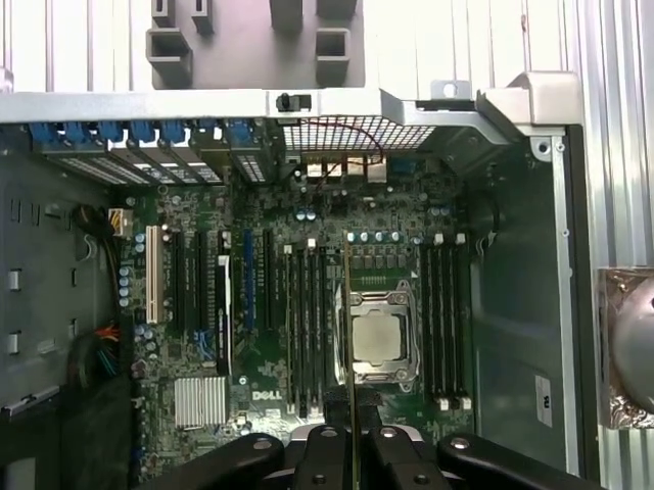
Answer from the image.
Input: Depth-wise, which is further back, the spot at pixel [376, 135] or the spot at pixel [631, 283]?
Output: spot at pixel [631, 283]
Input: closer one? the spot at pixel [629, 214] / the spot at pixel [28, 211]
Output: spot at pixel [28, 211]
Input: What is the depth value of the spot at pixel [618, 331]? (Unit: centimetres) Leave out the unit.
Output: 39.5
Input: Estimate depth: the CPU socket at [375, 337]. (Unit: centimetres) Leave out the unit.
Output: 36.5
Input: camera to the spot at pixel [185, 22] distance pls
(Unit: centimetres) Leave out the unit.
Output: 38.9
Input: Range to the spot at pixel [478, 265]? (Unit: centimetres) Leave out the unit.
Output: 37.2
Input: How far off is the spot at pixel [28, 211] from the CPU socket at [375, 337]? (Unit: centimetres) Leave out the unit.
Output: 27.9
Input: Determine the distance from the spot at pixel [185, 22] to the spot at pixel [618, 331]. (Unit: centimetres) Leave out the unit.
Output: 52.2
